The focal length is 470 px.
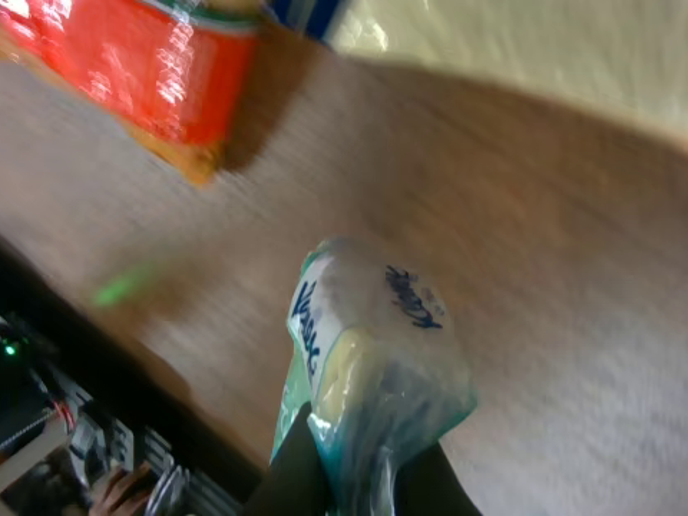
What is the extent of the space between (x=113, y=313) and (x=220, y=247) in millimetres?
131

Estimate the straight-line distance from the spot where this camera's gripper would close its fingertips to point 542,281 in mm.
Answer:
71

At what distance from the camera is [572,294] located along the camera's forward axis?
12.8 centimetres

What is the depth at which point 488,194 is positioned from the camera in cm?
12.8

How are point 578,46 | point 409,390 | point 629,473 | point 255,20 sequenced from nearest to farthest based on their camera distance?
1. point 409,390
2. point 578,46
3. point 255,20
4. point 629,473

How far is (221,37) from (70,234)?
0.662 feet

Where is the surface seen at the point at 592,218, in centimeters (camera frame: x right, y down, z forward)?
(6.3, -1.0, 11.6)

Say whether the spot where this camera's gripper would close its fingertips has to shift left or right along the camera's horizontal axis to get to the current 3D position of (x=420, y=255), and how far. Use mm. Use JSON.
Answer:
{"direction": "right", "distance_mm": 22}

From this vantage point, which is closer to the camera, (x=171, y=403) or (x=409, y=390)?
(x=409, y=390)

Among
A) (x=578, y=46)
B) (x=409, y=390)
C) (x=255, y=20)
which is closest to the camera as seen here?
(x=409, y=390)

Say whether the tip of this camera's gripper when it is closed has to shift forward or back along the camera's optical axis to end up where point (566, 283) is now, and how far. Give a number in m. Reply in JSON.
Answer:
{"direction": "forward", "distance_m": 0.033}

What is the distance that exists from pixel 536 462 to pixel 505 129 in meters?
0.120

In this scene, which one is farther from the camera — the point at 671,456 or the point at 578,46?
the point at 671,456

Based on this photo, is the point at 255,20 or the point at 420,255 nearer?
the point at 255,20

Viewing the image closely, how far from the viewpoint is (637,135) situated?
0.103 meters

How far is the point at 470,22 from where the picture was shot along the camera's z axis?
0.362 feet

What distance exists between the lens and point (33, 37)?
13.7 cm

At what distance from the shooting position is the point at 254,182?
17.4 cm

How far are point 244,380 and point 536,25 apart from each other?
20.7 cm

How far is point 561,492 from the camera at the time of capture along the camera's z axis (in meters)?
0.165

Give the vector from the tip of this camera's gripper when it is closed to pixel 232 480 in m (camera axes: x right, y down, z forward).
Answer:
(-0.072, 0.104, 0.195)

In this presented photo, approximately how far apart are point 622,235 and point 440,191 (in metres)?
0.049

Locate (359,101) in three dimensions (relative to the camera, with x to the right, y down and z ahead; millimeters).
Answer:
(5, -46, 135)

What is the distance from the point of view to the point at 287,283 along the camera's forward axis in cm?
19.1

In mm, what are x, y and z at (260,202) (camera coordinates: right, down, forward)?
(-31, -21, 177)

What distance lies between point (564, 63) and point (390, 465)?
9.4cm

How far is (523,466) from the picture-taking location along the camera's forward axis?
0.554 feet
